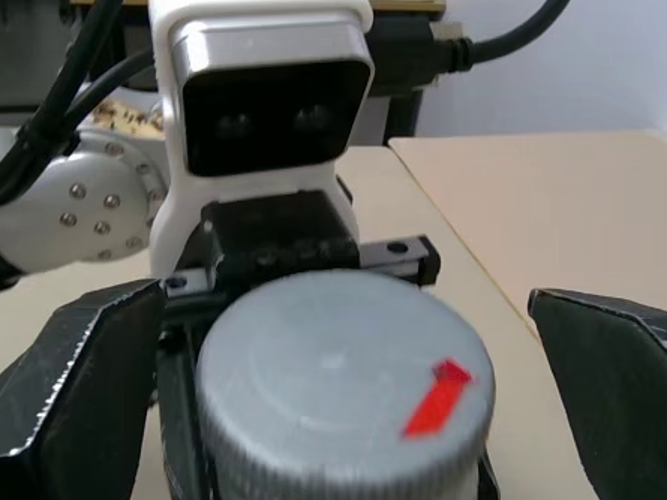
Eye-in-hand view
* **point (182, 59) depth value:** 114 mm.
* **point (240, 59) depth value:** 113 mm.
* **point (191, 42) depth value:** 113 mm.
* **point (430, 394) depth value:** 88 mm.
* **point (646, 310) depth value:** 81 mm.
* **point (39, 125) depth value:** 140 mm.
